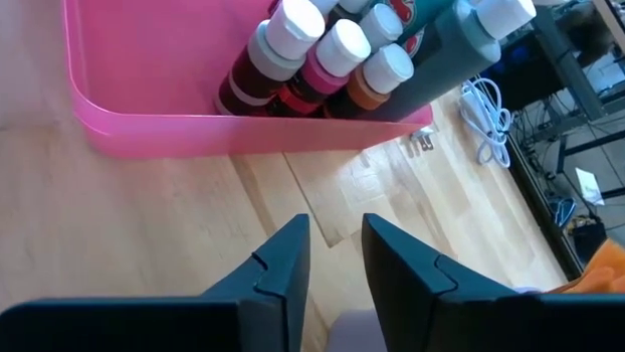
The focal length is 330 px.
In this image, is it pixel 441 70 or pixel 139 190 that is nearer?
pixel 139 190

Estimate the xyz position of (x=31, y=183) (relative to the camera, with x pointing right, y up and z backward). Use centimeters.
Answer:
(-14.4, -0.4, -16.5)

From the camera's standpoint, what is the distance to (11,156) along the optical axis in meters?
0.164

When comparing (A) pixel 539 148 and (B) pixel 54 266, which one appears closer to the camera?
(B) pixel 54 266

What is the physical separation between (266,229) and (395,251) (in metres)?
0.164

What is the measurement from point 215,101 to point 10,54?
11.4 cm

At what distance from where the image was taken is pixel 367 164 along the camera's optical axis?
312 millimetres

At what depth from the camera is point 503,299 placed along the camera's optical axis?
42 mm

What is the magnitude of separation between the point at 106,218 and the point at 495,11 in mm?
253

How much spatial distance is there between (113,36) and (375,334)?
254 mm

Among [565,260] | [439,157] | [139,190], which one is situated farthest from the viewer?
[565,260]

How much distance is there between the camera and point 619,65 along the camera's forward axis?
2.460m

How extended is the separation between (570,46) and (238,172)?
9.413 ft

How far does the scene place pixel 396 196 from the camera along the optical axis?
0.320m

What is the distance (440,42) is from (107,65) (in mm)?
214

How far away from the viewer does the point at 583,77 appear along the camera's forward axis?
7.327 feet

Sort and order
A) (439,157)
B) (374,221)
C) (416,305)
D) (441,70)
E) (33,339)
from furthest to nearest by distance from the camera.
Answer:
(439,157)
(441,70)
(374,221)
(416,305)
(33,339)

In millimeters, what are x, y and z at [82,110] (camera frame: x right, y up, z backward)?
(-97, 28, -136)

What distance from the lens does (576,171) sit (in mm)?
2860

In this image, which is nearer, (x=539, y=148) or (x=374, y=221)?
(x=374, y=221)

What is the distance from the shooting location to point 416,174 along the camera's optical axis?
35.1 centimetres

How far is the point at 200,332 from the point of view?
0.035 meters

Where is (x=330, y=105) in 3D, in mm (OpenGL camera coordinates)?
(13, 53, -245)
